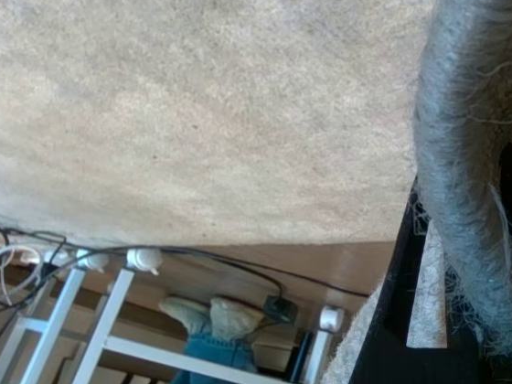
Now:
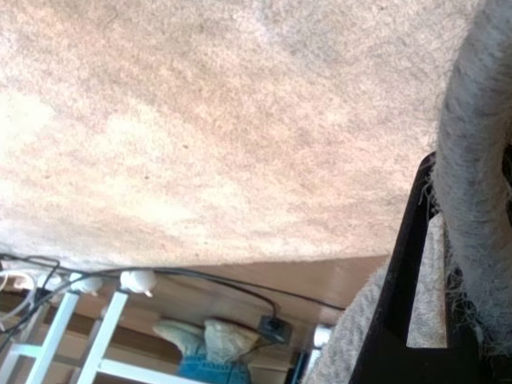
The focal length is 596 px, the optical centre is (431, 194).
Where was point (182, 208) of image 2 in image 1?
[190, 188]
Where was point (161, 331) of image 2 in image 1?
[167, 308]
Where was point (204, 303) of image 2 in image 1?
[210, 281]
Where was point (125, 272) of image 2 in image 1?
[132, 249]
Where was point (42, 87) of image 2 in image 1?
[48, 62]
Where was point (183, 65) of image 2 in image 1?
[194, 43]
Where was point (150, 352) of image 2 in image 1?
[156, 327]
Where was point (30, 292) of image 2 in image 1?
[37, 266]
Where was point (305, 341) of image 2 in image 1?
[310, 321]
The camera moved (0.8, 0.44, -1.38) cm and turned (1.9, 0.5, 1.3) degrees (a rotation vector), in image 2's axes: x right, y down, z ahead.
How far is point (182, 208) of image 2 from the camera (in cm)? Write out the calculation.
Match in image 1: (190, 188)
Lens distortion: small
Corrected for the turn = (190, 188) rotated by (-1.9, -0.5, -1.3) degrees = (184, 213)
Disparity in y = 213 − 208 = 5 px, too small to triangulate
Depth ≈ 59.6 cm
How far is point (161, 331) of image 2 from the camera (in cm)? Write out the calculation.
Match in image 1: (167, 308)
Lens distortion: small
Corrected for the turn = (167, 308) rotated by (-1.9, -0.5, -1.3) degrees = (162, 335)
Disparity in y = 335 − 331 = 4 px, too small to triangulate
Depth ≈ 156.6 cm
